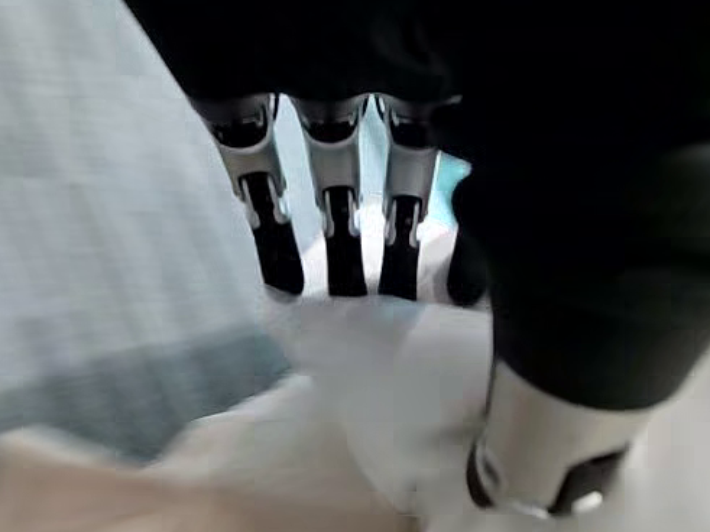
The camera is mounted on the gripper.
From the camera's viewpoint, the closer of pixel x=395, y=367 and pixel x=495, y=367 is pixel x=495, y=367.
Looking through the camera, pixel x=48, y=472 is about 7 inches away.
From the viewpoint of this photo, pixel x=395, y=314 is 5 inches away.
